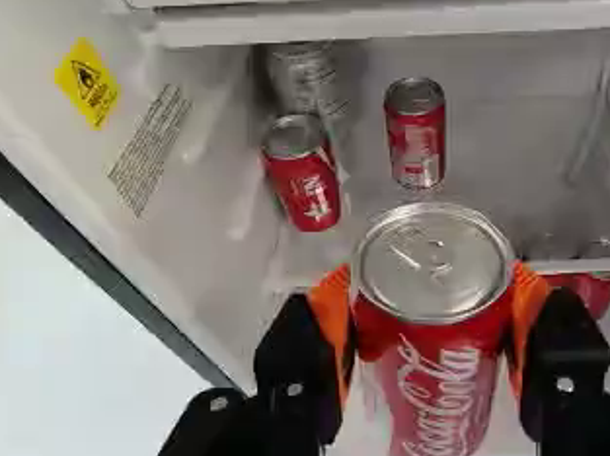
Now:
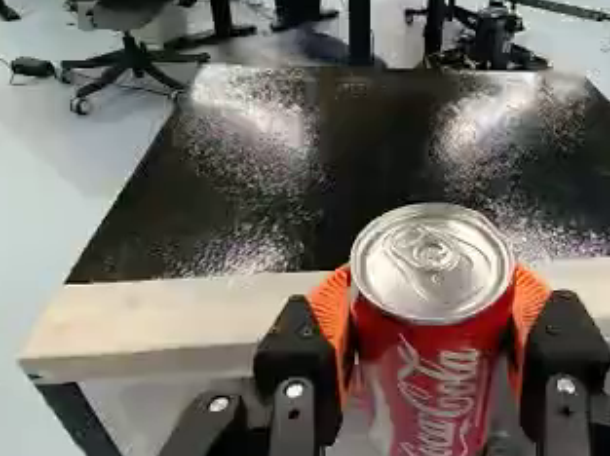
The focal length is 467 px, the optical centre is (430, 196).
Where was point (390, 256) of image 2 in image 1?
moved
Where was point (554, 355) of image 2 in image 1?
on the gripper
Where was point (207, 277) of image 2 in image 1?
out of view
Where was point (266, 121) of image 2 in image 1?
out of view
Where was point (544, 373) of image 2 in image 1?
on the gripper
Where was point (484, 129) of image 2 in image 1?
out of view
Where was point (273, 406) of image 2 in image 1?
on the gripper
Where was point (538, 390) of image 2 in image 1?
on the gripper
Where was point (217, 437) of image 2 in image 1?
on the gripper
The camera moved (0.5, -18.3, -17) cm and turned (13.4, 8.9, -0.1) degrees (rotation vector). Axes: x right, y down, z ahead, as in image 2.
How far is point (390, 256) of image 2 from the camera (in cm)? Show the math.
Match in image 1: it moved, so can't triangulate
Depth ≈ 16.9 cm
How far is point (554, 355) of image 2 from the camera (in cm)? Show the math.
Match in image 1: it moves with the camera, so can't triangulate
Depth ≈ 13.2 cm
